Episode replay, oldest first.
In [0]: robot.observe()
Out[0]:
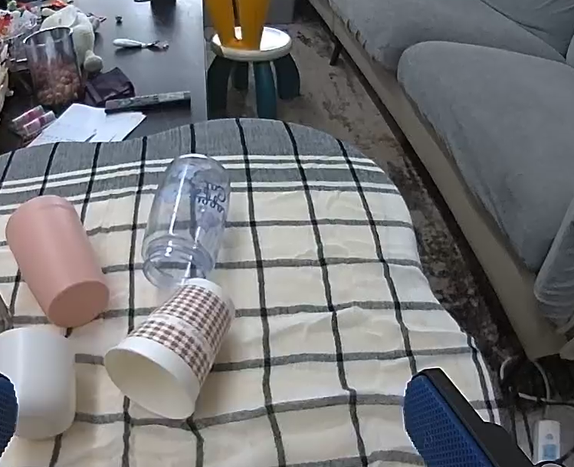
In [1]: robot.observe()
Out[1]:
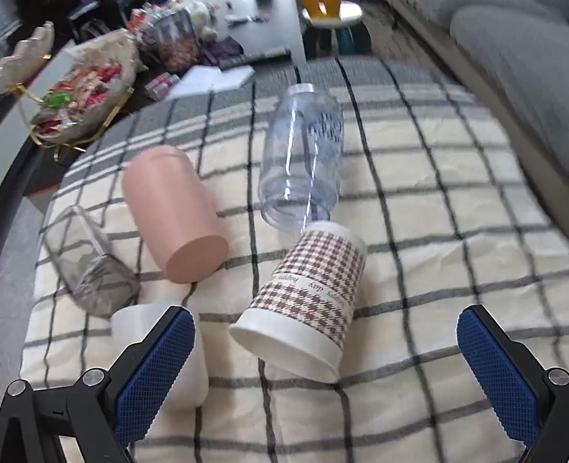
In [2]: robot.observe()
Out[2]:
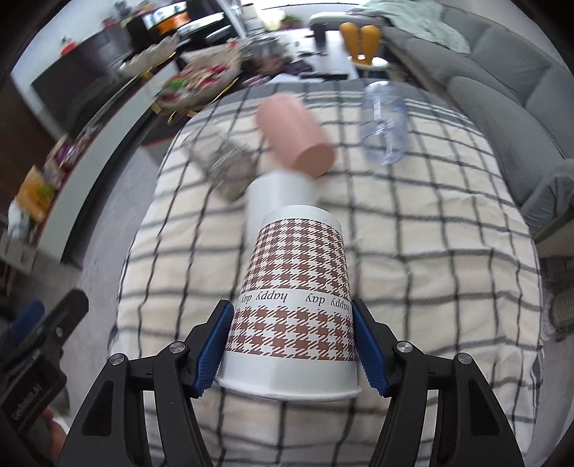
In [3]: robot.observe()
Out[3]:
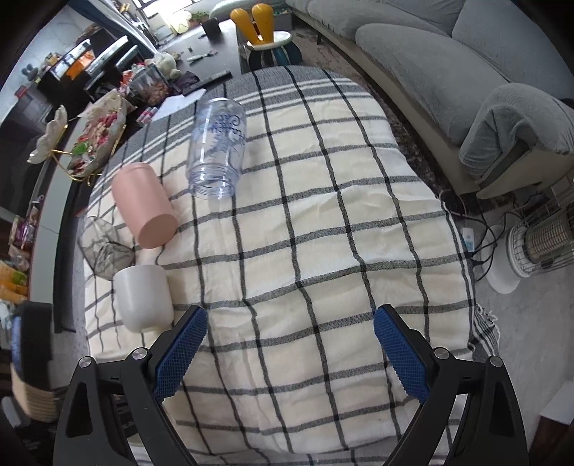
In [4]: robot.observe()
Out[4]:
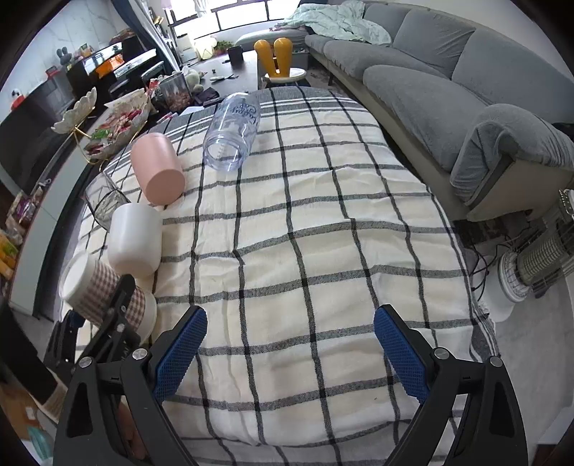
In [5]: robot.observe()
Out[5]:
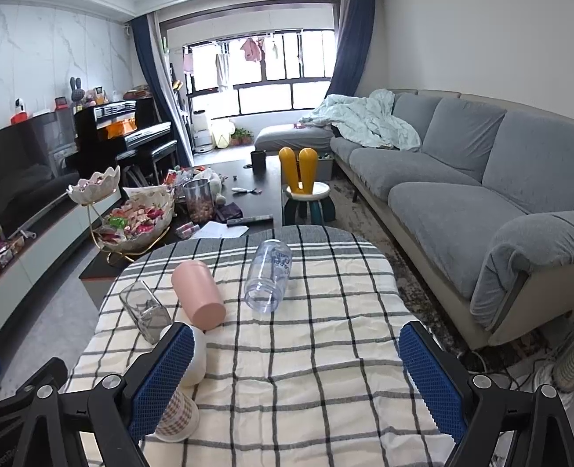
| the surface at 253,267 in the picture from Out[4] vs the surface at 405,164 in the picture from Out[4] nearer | the surface at 253,267 in the picture from Out[4] |
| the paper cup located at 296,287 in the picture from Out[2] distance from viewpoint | 8.9 cm |
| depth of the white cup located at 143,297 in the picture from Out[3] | 18.7 cm |
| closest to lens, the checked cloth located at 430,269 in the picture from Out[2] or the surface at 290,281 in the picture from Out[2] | the surface at 290,281 in the picture from Out[2] |
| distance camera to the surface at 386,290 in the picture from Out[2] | 19.1 cm |
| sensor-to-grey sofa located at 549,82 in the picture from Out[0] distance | 100.4 cm |
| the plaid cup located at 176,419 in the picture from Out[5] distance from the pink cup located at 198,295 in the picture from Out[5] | 19.3 cm |
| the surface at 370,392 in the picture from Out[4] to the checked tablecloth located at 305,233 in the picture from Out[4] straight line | 16.2 cm |
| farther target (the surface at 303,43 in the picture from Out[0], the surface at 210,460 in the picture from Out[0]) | the surface at 303,43 in the picture from Out[0] |
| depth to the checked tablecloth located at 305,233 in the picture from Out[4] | 21.9 cm |
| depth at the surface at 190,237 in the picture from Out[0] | 38.8 cm |
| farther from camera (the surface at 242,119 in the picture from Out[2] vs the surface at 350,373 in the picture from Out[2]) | the surface at 242,119 in the picture from Out[2] |
